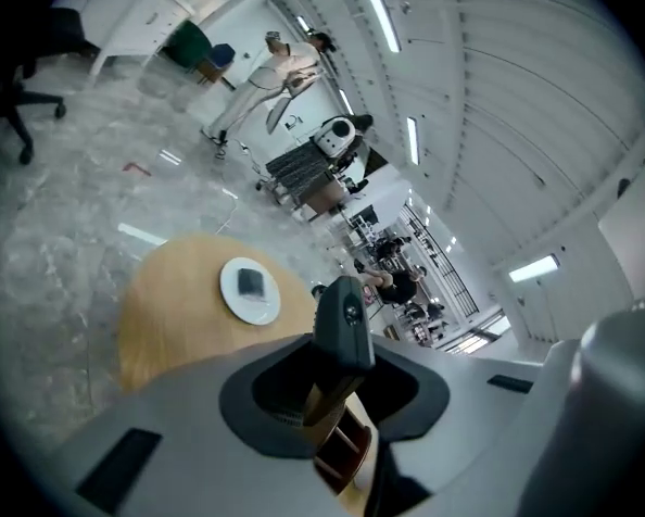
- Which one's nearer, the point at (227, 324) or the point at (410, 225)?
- The point at (227, 324).
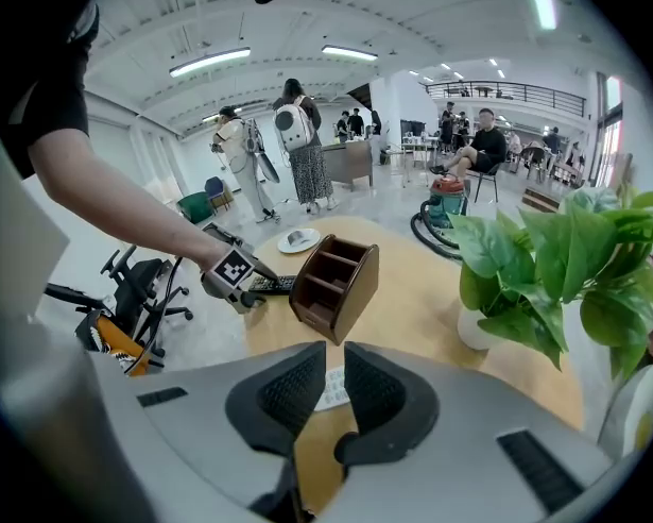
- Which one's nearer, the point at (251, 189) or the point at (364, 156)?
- The point at (251, 189).
